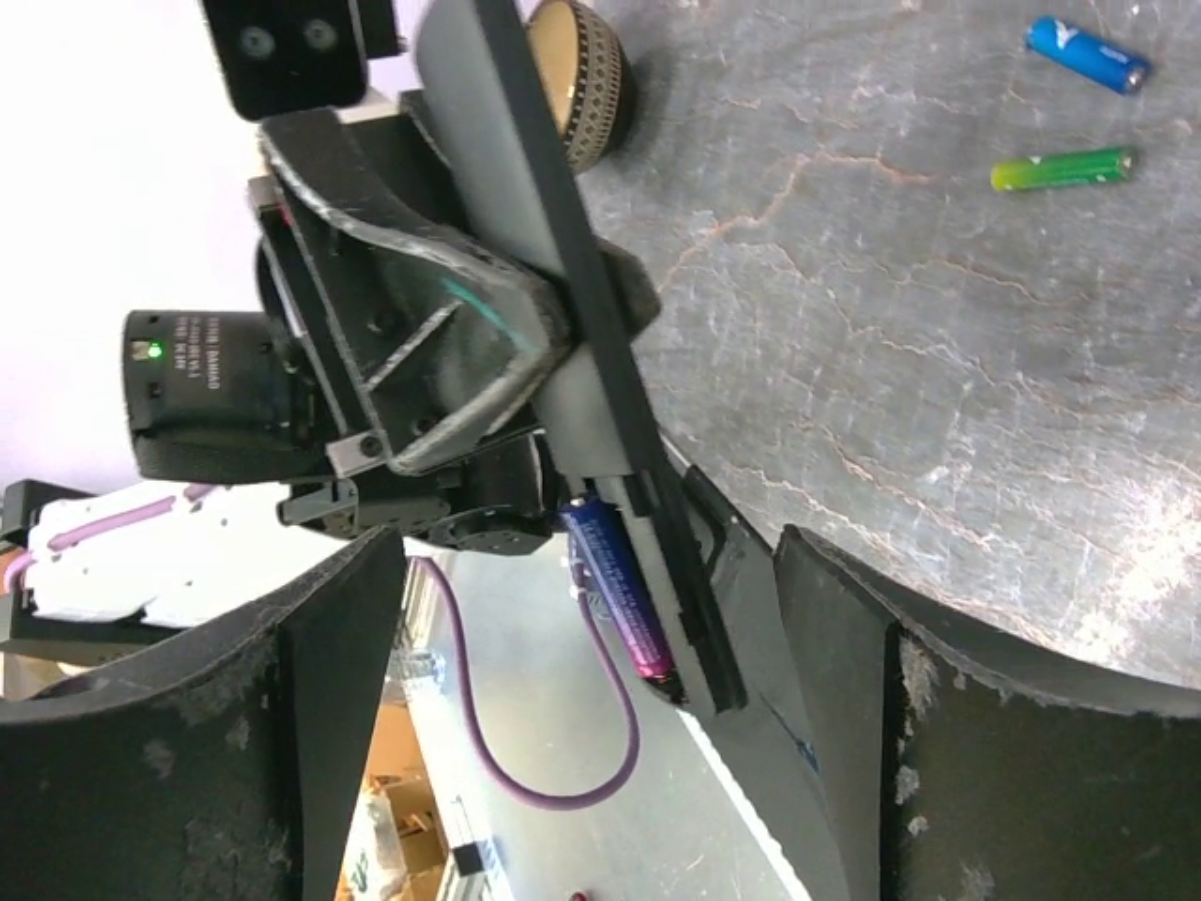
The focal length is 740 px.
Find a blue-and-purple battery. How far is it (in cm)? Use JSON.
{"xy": [597, 535], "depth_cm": 15.6}
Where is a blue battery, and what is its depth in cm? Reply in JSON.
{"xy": [1061, 42], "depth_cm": 23.9}
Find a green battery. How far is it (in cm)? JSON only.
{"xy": [1111, 164], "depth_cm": 22.7}
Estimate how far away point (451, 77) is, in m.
0.136
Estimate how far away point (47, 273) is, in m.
0.543
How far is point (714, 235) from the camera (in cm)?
41.2
